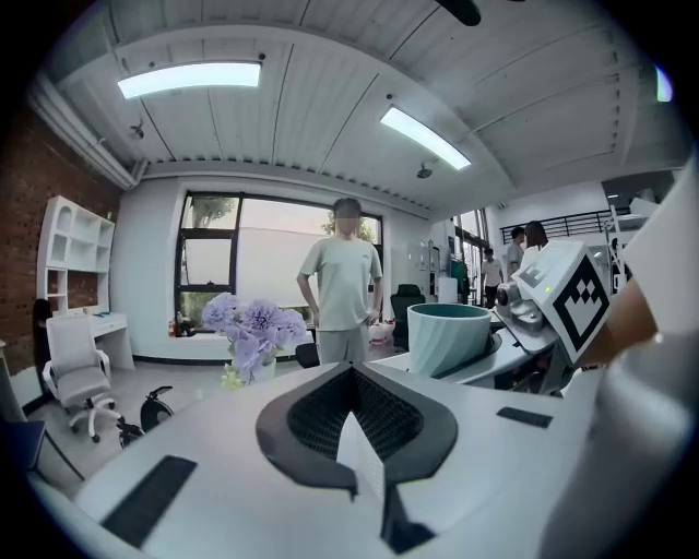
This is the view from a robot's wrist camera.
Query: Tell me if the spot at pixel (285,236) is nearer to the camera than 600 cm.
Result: yep
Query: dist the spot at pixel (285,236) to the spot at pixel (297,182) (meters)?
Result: Straight line: 0.868 m.
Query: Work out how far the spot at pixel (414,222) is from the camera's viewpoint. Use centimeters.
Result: Close to 335.2 cm.
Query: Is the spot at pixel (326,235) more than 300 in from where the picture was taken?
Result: nope
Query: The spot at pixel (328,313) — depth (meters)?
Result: 1.069 m, roughly.
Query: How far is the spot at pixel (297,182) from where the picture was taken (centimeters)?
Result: The camera is 224.6 cm from the spot at pixel (297,182).
